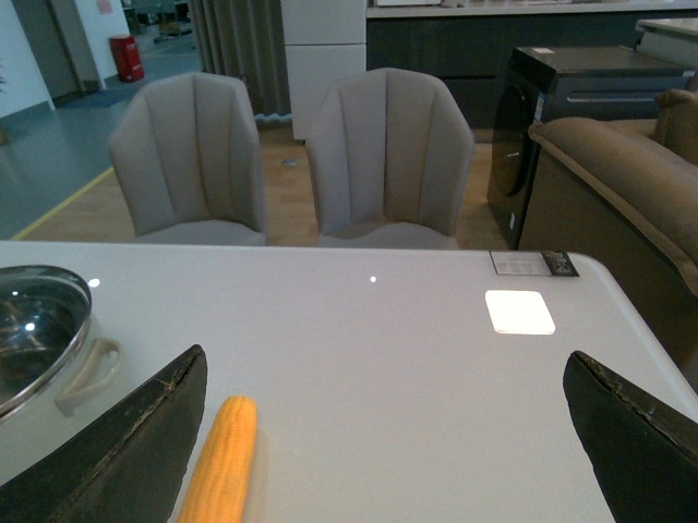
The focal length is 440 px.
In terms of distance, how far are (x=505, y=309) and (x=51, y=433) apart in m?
0.574

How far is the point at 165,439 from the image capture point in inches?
3.17

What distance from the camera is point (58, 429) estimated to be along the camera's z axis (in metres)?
0.361

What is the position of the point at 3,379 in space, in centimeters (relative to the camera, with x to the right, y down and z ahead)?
(-36.4, 11.9, 45.3)

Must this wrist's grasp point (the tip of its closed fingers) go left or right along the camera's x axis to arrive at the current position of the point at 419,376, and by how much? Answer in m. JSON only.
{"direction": "right", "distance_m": 0.080}

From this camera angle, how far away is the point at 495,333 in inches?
24.19

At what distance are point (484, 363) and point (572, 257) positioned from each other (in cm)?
33.7

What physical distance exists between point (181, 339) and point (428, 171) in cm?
85.2

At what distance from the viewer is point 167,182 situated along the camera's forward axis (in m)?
1.326

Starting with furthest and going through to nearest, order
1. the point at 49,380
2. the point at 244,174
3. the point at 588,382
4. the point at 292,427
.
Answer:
the point at 244,174
the point at 292,427
the point at 49,380
the point at 588,382

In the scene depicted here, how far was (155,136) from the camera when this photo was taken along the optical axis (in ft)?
4.095

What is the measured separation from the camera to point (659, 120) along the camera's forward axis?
1.396 meters

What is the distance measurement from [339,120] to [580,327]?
32.60 inches

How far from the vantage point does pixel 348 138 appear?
4.001ft

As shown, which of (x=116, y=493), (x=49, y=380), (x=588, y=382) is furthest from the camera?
(x=49, y=380)

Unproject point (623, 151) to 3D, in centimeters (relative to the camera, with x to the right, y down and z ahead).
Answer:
(76.5, -32.1, 120.3)

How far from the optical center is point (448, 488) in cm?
42.1

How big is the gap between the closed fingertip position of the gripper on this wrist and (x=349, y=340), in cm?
51.1

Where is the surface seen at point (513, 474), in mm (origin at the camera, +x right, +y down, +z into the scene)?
(165, 209, 433)

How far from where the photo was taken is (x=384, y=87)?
1173mm

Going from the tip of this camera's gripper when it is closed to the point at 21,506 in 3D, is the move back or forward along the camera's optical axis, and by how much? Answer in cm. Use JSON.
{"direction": "back", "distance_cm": 4.3}

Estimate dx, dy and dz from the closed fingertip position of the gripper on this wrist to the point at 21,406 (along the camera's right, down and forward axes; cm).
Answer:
(-25.6, 8.4, 22.5)

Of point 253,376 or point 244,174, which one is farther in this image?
point 244,174

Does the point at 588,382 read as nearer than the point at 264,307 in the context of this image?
Yes

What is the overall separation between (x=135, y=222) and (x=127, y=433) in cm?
143.3

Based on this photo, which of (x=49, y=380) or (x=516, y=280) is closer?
(x=49, y=380)

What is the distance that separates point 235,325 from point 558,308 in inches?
19.19
